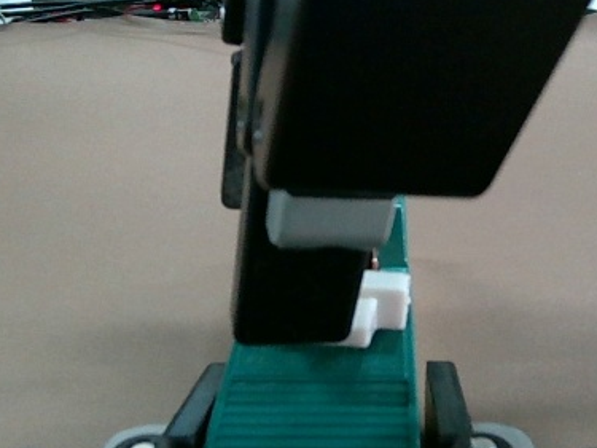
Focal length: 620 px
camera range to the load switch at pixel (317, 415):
0.129 m
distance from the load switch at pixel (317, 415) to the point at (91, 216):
0.184 m
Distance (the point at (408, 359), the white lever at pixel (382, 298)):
0.015 m
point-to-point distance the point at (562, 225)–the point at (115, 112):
0.280 m
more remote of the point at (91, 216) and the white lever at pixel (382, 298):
the point at (91, 216)
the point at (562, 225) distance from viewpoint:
0.240 m
